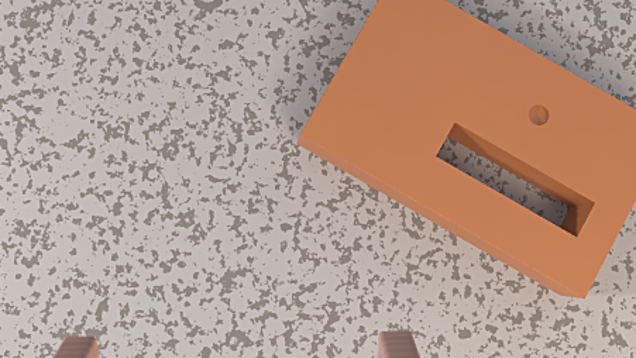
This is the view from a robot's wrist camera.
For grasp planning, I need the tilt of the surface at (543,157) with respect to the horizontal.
0°
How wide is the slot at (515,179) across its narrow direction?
0.023 metres
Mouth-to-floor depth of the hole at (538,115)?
0.003 metres
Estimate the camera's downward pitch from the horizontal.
80°
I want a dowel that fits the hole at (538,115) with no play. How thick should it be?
0.012 metres
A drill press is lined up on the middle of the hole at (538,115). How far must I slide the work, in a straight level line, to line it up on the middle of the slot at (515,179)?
0.041 metres
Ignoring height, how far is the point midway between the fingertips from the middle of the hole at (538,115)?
0.199 metres
